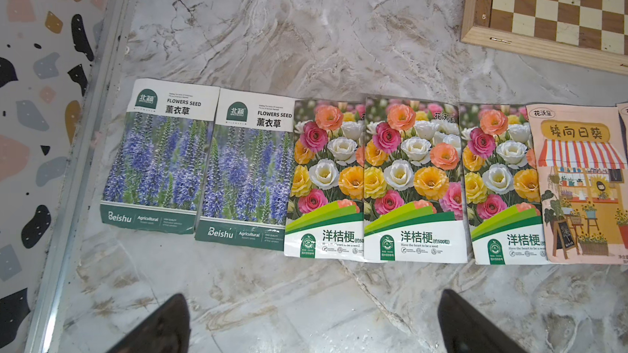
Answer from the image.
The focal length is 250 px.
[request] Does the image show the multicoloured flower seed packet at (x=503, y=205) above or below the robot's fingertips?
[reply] Above.
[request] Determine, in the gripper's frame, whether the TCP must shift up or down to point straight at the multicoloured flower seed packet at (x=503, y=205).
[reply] Down.
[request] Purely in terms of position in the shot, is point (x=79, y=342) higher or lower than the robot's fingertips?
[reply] Lower.
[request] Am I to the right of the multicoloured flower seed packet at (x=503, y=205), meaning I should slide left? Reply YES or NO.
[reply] NO.
